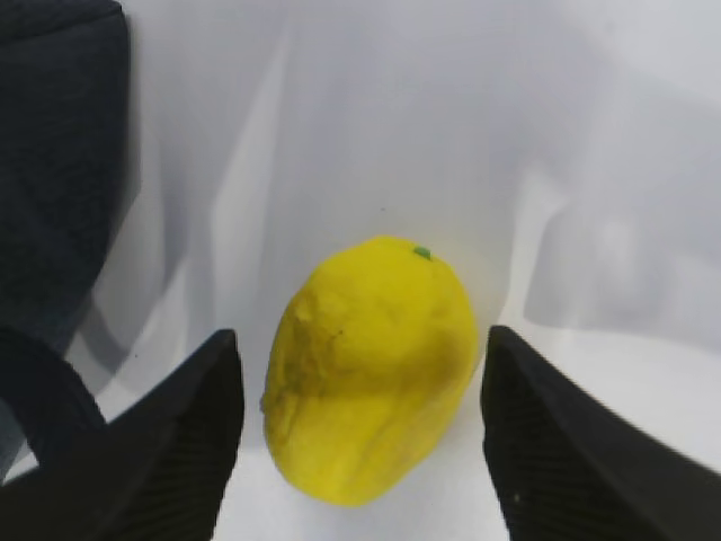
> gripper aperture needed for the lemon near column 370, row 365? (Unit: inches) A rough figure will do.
2 inches
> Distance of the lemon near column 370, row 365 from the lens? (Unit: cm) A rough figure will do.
12 centimetres
